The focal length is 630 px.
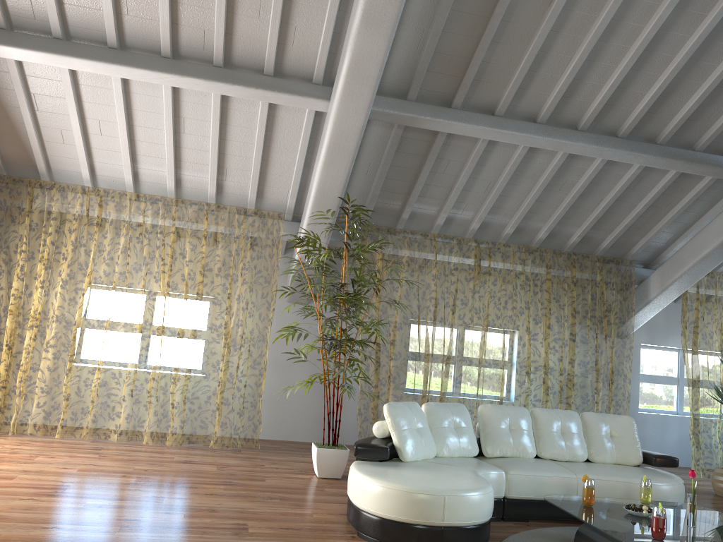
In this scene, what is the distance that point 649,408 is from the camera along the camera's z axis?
8.68m

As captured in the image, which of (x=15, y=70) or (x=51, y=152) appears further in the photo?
(x=51, y=152)

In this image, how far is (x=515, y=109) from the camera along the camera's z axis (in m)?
5.85

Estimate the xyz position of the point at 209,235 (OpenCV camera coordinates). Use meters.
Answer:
(-3.40, -0.80, 13.99)

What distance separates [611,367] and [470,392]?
5213 mm

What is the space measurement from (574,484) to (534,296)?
826cm

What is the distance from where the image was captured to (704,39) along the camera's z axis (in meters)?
5.22

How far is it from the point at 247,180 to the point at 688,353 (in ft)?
35.3

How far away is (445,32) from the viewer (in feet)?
16.9

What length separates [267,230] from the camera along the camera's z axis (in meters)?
13.5

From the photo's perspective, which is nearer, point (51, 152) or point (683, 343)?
point (51, 152)

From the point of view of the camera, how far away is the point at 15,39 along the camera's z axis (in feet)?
16.4

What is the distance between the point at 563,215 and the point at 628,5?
8.80 feet

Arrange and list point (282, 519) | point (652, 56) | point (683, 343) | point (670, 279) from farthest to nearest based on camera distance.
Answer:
point (683, 343) → point (670, 279) → point (652, 56) → point (282, 519)

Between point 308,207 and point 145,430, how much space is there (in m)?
7.73

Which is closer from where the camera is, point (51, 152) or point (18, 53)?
point (18, 53)

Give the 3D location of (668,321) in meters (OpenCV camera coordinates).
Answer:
(4.27, 0.70, 8.71)

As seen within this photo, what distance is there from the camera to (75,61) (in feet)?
16.6

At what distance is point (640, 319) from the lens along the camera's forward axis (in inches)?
318

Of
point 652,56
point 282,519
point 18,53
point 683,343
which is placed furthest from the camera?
point 683,343

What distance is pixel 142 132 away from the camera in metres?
6.07

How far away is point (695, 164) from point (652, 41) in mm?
1495

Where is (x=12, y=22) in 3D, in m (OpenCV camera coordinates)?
(-2.82, -2.00, 5.06)
